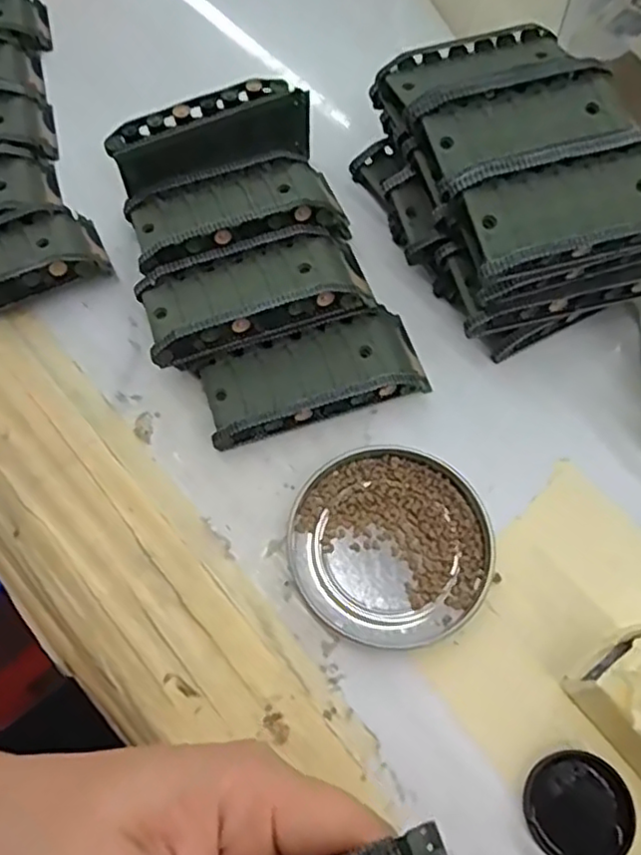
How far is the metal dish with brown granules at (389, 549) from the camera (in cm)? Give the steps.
Endpoints: (287, 547), (493, 547)
True size ≈ 8.3 cm
Size in pixels = 493 − 287 = 206 px
Focal length ≈ 680 px
Depth = focal length × true size / size in pixels = 680 × 8.3 / 206 = 27.4 cm
